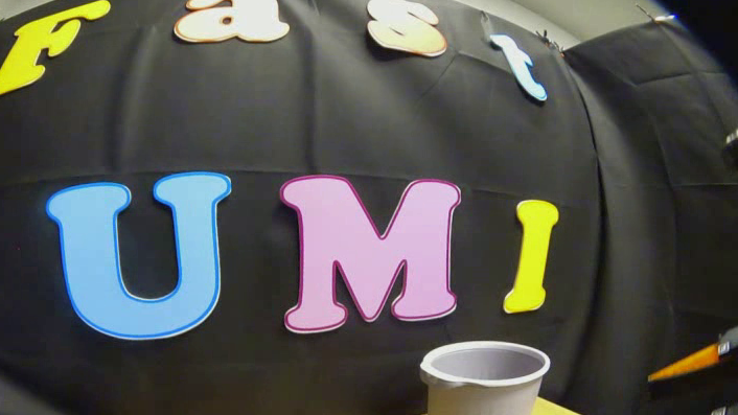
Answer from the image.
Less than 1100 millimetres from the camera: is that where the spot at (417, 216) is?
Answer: Yes
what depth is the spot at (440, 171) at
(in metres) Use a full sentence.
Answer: From where the picture was taken, the spot at (440, 171) is about 0.527 metres away.
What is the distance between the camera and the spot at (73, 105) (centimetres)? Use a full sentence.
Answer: The estimated depth of the spot at (73, 105) from the camera is 31.9 centimetres.
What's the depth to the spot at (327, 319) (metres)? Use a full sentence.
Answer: From the viewpoint of this photo, the spot at (327, 319) is 0.432 metres away.
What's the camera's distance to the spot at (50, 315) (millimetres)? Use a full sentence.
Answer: Along the camera's viewing axis, the spot at (50, 315) is 277 millimetres out.
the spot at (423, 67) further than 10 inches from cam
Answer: Yes
